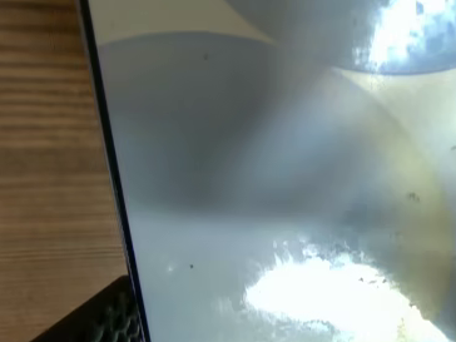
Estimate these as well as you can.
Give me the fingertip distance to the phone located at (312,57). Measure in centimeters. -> Around 5.7 centimeters.
